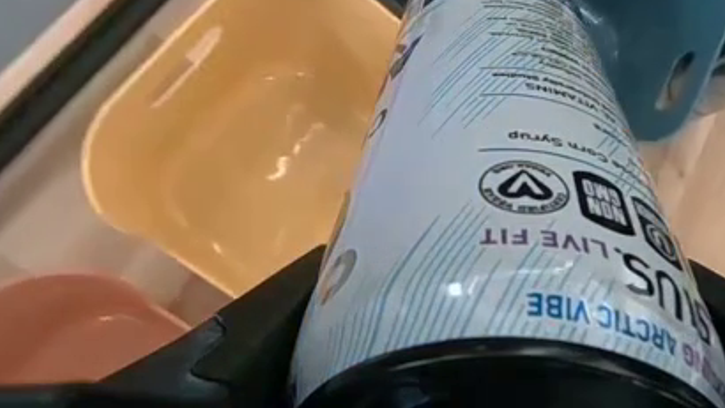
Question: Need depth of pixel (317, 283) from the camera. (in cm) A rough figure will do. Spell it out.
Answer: Eight centimetres

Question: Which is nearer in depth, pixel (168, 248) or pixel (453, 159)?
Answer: Pixel (453, 159)

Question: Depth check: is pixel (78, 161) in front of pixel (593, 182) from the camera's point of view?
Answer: No

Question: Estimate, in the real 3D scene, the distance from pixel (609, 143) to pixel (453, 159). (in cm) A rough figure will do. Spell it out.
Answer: Three centimetres

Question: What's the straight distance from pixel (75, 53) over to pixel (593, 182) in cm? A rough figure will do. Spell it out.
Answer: Forty-one centimetres

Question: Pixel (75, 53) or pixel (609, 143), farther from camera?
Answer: Pixel (75, 53)

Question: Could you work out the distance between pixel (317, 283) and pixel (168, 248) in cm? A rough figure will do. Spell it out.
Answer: Twenty-seven centimetres

